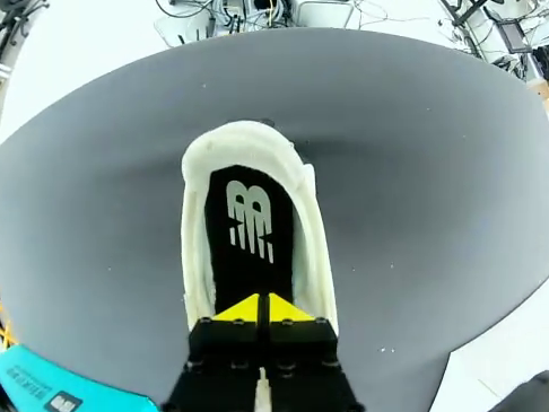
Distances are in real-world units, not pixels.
Now find how far pixel (95, 133) is from pixel (373, 57). No need to be exact. Approximately 305 millimeters.
Camera-to-pixel (359, 115) range? No need to be exact. Approximately 198 millimeters.
Please compute the straight-line distance between pixel (147, 187) and pixel (328, 183). No need to be exact. Approximately 161 millimeters.
Estimate how far from the lens pixel (328, 183) is. No need to be exact. Approximately 199 millimeters.
Estimate, in the real 3D scene, the distance from pixel (359, 115) to pixel (220, 318). No need to be exact. Approximately 198 millimeters.
Could you estimate how far pixel (95, 133) is from the camera? No need to be exact. Approximately 194 millimeters.
ok so pixel (173, 216) and pixel (220, 318), which one is further away from the camera in this shot Pixel (173, 216).
